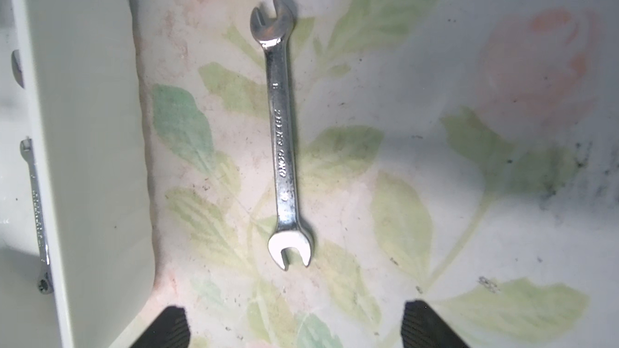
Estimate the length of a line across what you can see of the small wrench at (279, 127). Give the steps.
Actual span ≈ 10.4 cm
Edges: (272, 21), (289, 248)
Span in the image = √((289 − 272)² + (248 − 21)²) = 228 px
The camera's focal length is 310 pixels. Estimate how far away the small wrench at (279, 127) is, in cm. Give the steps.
Depth = focal length × actual span ÷ span in the image = 310 × 10.4 ÷ 228 = 14.1 cm
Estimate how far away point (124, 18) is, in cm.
15.5
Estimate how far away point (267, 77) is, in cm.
14.9
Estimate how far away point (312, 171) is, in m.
0.153
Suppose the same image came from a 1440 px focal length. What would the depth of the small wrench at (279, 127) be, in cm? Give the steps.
Depth = focal length × actual span ÷ span in the image = 1440 × 10.4 ÷ 228 = 65.7 cm
